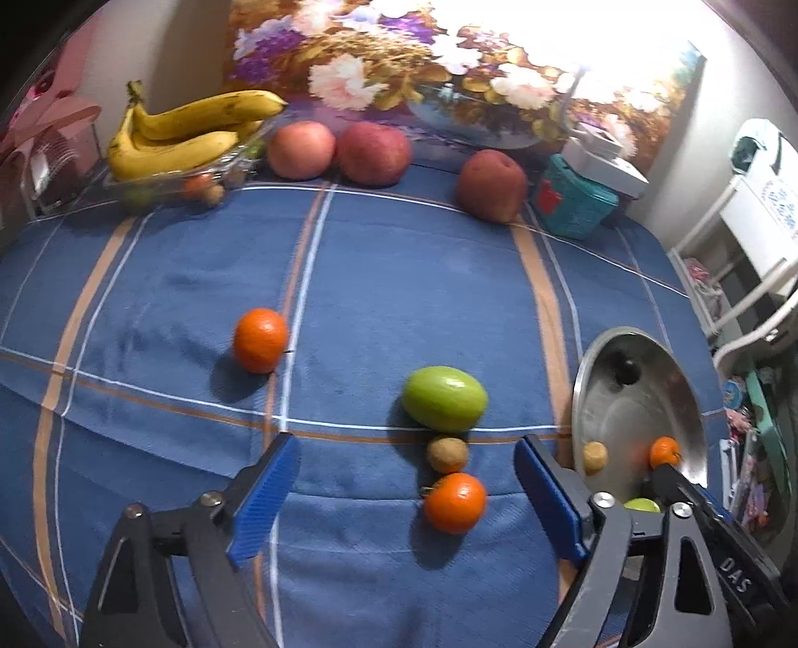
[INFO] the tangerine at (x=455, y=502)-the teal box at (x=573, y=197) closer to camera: The tangerine.
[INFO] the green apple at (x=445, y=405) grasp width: 4.9 cm.
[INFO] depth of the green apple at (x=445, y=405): 16.7 cm.
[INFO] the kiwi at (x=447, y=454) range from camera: 16.3 cm.
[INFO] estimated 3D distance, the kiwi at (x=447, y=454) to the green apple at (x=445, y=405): 2.8 cm.
